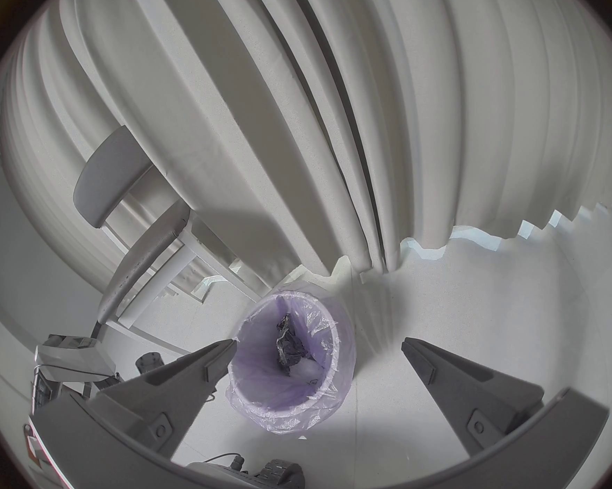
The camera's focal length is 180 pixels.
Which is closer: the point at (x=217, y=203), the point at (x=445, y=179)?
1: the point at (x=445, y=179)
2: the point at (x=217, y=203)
1: the point at (x=445, y=179)
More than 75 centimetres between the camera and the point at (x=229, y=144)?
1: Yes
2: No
2: No
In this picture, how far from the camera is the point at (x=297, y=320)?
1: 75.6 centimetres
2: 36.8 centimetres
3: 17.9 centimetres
2: 36.8 centimetres
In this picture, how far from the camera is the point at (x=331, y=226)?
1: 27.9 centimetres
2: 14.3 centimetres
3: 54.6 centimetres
3: 54.6 centimetres
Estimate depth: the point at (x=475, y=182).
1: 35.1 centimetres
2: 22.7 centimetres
1: 35.1 centimetres
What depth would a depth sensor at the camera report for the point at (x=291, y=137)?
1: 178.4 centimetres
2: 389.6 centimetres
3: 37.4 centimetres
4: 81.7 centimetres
3: 37.4 centimetres
